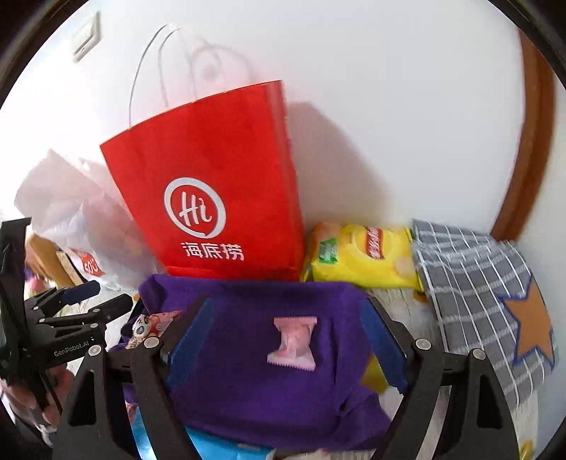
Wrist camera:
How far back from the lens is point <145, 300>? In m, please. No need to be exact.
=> 0.29 m.
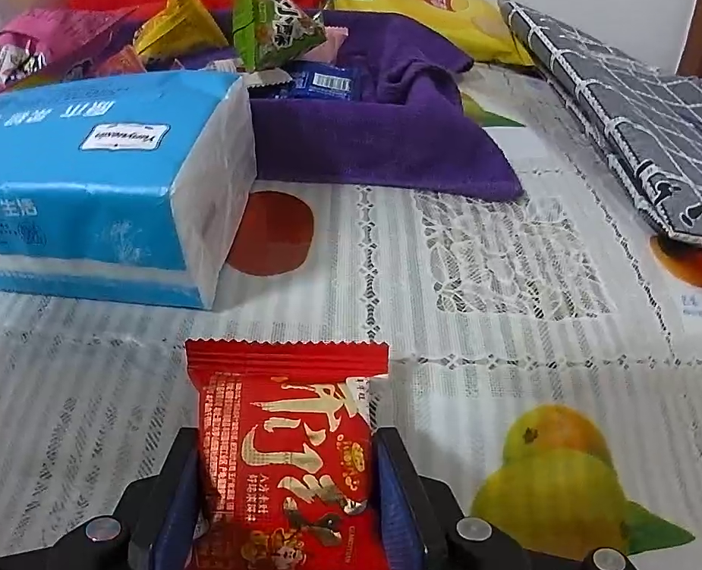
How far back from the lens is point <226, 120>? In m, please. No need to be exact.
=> 0.15 m.
